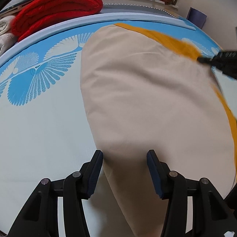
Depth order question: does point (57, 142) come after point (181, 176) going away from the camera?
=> yes
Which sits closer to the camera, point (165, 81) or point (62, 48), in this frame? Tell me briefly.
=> Point (165, 81), I think.
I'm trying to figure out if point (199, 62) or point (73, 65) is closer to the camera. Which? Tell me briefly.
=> Should be point (199, 62).
